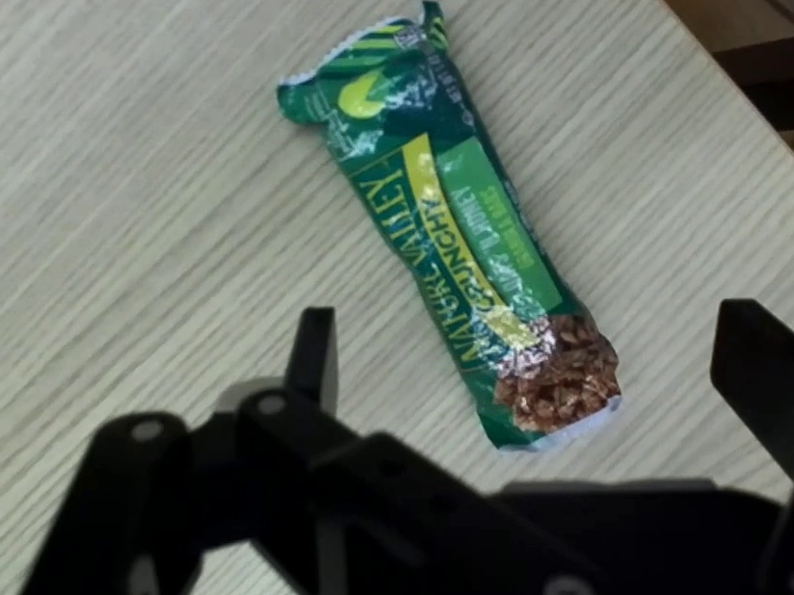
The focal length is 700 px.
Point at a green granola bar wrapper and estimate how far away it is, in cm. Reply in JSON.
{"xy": [384, 94], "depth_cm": 18.4}
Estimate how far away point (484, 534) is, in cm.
7.7
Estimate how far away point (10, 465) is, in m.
0.219
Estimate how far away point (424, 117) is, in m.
0.184
